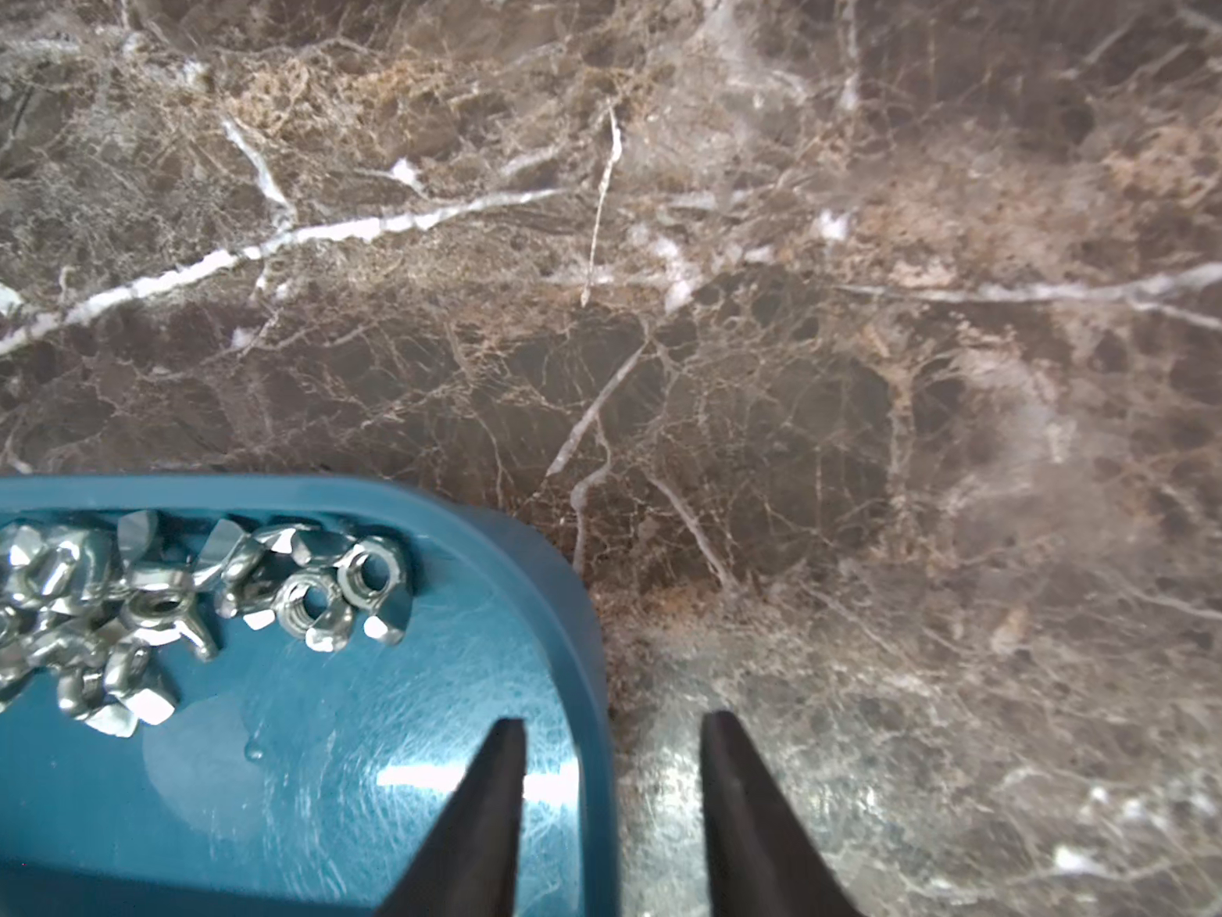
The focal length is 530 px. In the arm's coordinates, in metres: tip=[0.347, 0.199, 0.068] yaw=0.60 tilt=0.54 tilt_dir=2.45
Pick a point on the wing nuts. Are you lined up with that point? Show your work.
Wing nuts: pixel (127, 612)
Going straight down, the gripper lands at: (605, 749)
Error right in the picture ≈ -0.152 m
Error up in the picture ≈ 0.006 m
Picture right, in the arm's axes = (cos(yaw), sin(yaw)) = (cos(0.60), sin(0.60)) = (0.825, 0.565)
Picture up, in the arm's axes = (-sin(yaw), cos(yaw)) = (-0.565, 0.825)
Move = error right × picture right + error up × picture up = -0.152 × (0.825, 0.565) + 0.006 × (-0.565, 0.825) = (-0.129, -0.081) m
Target = tip + move = (0.347, 0.199) + (-0.129, -0.081) = (0.218, 0.118) m
Distance to move = √((-0.129)² + (-0.081)²) = 0.152 m
Lined up (within 0.02 m)? 0.152 ≥ 0.02, so no
